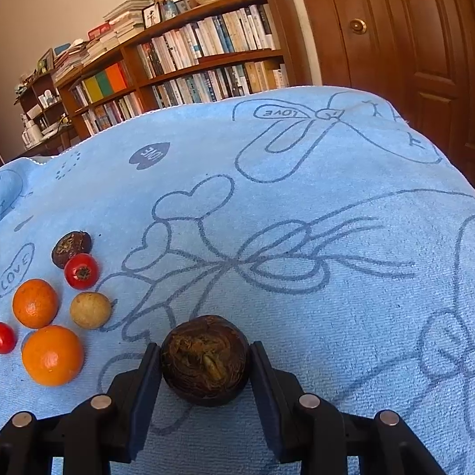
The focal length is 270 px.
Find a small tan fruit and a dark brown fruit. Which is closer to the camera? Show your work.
Small tan fruit: at (90, 310), depth ≈ 16.1 cm
Dark brown fruit: at (203, 354), depth ≈ 10.7 cm
Comparison: 10.7 < 16.1
Closer to the camera: dark brown fruit
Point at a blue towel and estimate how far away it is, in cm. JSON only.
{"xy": [300, 216], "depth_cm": 18.7}
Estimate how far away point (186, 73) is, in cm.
104.1
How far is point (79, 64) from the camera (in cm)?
117.2
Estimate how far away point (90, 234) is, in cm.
25.6
